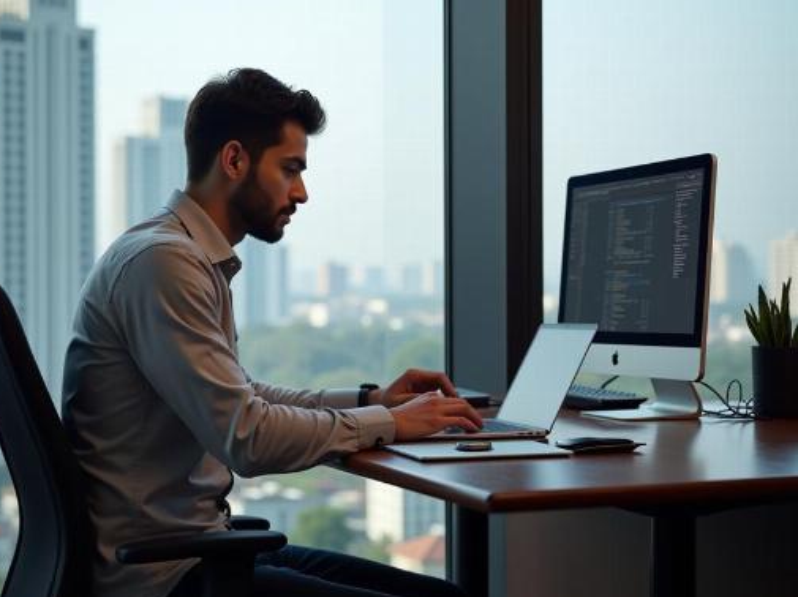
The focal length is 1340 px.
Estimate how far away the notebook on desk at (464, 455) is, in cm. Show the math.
Opposite edges: (393, 453), (562, 448)
Real size ≈ 25.4 cm
Apparent size = √((562 - 393)² + (453 - 448)²) = 169 px
Depth = focal length × real size / apparent size = 1340 × 25.4 / 169 = 201.4 cm
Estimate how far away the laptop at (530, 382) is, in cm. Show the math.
Opposite edges: (430, 439), (595, 326)
Real size ≈ 34.9 cm
Apparent size = √((595 - 430)² + (439 - 326)²) = 200 px
Depth = focal length × real size / apparent size = 1340 × 34.9 / 200 = 233.8 cm
